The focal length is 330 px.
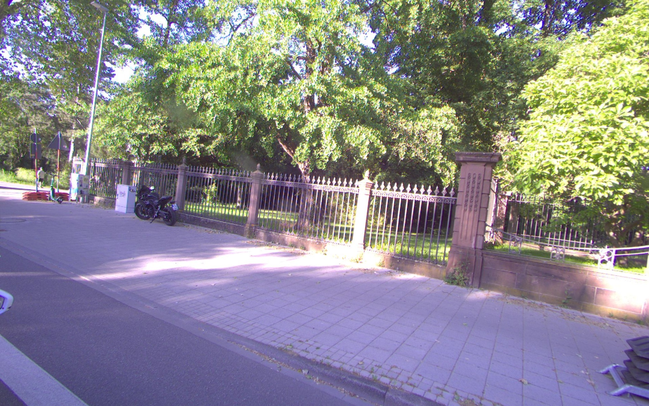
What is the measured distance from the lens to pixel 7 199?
46.5ft

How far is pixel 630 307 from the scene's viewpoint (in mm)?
5754

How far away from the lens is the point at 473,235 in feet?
22.8

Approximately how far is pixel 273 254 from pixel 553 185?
5906 mm

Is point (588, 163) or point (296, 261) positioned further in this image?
point (296, 261)

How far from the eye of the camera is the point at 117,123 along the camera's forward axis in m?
15.9

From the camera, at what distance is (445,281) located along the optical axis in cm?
714

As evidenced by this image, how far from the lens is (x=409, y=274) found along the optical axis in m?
7.67

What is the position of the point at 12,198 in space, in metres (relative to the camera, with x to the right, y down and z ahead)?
(-13.76, -0.56, 14.63)

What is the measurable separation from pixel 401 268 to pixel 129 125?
15.7 m

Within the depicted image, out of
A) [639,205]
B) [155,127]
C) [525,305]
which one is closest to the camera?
[525,305]

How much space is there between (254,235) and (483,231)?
21.0 feet

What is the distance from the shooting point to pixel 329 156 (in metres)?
9.65

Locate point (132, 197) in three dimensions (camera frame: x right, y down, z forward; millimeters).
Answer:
(-7614, -557, 13114)

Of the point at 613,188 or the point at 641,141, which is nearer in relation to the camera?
the point at 641,141

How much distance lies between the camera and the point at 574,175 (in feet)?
17.3

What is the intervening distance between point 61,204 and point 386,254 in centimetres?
1407

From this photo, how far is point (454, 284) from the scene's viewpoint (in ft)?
23.1

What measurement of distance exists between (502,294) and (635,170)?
3.02 meters

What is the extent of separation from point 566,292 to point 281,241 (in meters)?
6.74

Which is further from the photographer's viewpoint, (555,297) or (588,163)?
(555,297)

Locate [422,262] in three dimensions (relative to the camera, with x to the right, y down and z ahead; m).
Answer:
(2.22, 1.10, 7.64)

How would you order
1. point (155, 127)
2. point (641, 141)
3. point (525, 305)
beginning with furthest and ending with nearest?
1. point (155, 127)
2. point (525, 305)
3. point (641, 141)
